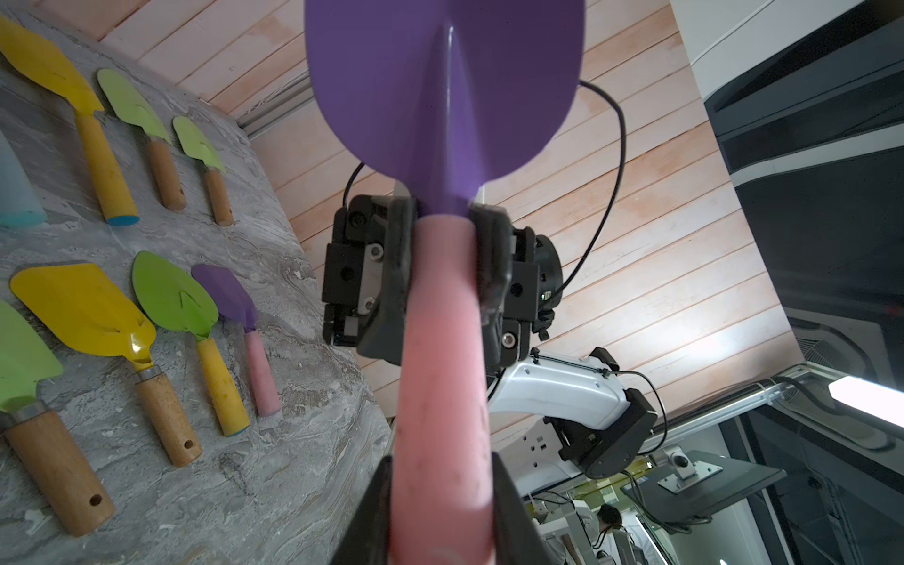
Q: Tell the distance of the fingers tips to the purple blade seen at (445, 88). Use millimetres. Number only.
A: 107
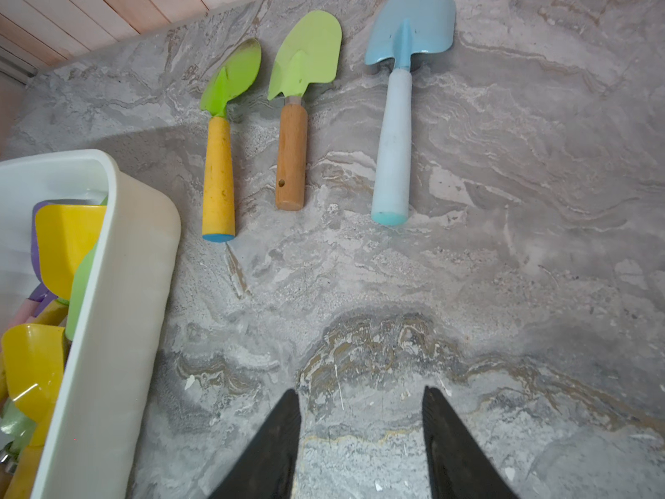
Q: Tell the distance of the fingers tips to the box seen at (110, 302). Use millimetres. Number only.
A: 209
